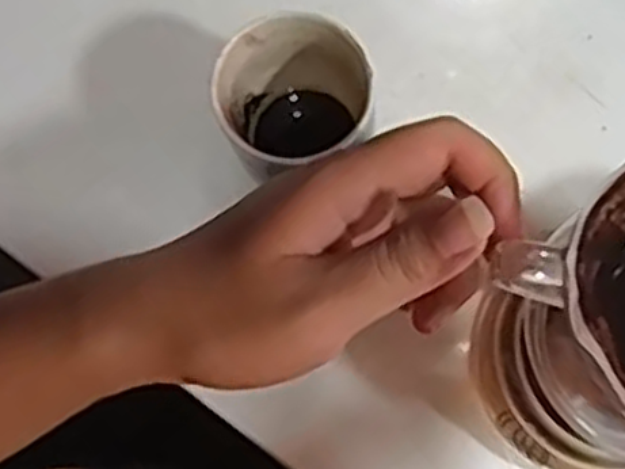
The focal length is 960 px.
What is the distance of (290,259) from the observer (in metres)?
0.286

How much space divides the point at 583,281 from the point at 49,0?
0.325 m

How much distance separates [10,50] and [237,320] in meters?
0.267

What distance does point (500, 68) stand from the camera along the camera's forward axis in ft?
1.538

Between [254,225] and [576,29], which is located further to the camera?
[576,29]

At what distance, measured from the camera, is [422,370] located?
0.438 metres

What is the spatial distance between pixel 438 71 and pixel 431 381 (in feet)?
0.499

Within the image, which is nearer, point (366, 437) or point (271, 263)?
point (271, 263)

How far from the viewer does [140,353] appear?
301 millimetres

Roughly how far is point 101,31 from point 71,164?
0.071 metres

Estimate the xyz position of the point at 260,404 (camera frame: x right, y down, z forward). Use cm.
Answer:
(-2.1, 7.2, 42.4)

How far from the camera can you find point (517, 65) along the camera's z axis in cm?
46.9

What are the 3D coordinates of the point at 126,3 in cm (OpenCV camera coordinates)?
(-9.4, -11.7, 48.7)

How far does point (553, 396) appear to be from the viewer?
0.357 meters

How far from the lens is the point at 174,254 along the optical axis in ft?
1.035

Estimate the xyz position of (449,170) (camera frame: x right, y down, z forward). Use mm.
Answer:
(43, -20, 298)

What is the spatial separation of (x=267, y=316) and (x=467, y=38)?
24.3cm

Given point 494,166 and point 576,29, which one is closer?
point 494,166

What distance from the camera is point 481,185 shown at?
0.978 ft

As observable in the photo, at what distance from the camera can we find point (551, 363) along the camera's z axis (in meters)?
0.346
